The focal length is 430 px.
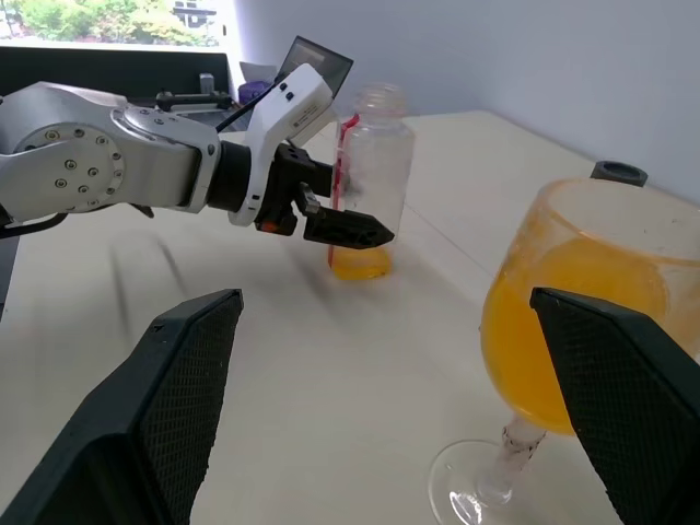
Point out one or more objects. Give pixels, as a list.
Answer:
- glass [517, 346]

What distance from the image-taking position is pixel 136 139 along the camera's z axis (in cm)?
25.5

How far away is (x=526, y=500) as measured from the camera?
230 millimetres

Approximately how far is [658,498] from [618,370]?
19mm

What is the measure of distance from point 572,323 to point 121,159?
253mm

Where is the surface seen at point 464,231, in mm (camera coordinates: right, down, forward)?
(137, -32, 466)

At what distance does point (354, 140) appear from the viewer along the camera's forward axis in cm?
30.3

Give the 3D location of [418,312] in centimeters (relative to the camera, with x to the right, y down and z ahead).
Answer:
(6.5, 4.2, 35.0)

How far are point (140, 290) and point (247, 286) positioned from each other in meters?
0.08

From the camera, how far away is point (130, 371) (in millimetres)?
65

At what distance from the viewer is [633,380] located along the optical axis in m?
0.07

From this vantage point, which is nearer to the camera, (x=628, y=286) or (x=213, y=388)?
(x=213, y=388)

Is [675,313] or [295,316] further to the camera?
[295,316]

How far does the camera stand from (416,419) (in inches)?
10.46

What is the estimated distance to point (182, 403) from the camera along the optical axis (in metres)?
0.07

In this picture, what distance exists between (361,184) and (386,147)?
0.109ft

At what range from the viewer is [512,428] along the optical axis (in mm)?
181

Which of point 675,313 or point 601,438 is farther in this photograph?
point 675,313
